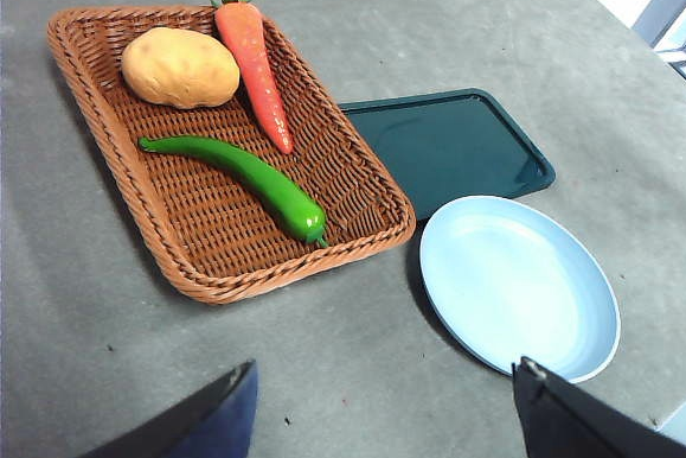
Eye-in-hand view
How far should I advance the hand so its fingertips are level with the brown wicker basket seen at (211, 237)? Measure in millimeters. 275 millimeters
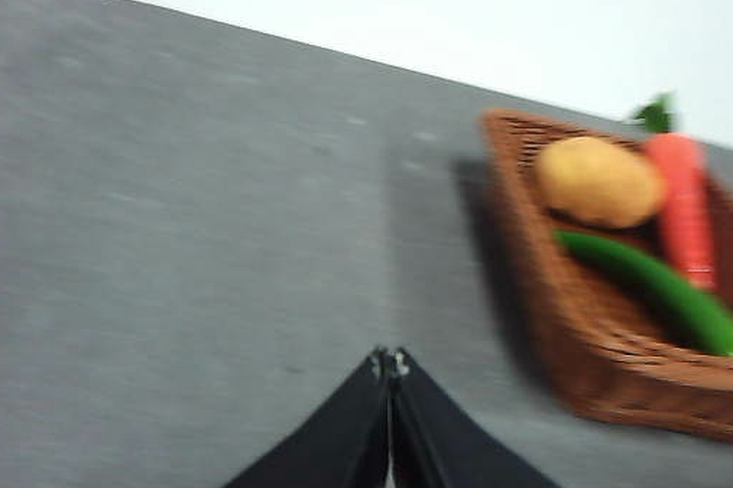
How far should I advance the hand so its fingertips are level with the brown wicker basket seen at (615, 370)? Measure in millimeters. 130 millimeters
